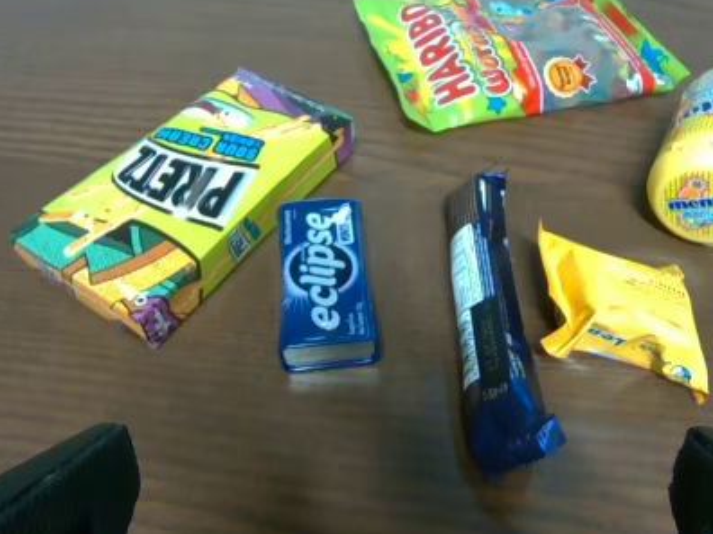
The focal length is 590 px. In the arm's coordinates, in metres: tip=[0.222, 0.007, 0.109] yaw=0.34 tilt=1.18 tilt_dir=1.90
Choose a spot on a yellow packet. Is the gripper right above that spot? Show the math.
Yellow packet: pixel (622, 301)
Spot straight below the gripper: below the image
Error right in the image ≈ 0.089 m
Error up in the image ≈ 0.096 m
Image right, in the arm's axes = (cos(yaw), sin(yaw)) = (cos(0.34), sin(0.34)) = (0.943, 0.333)
Image up, in the arm's axes = (-sin(yaw), cos(yaw)) = (-0.333, 0.943)
Move = error right · image right + error up · image up = 0.089 · (0.943, 0.333) + 0.096 · (-0.333, 0.943) = (0.052, 0.120) m
Goal = tip + move = (0.222, 0.007) + (0.052, 0.120) = (0.274, 0.127) m
Length of the move = √(0.052² + 0.120²) = 0.131 m
Lined up (within 0.02 m)? 0.131 ≥ 0.02, so no
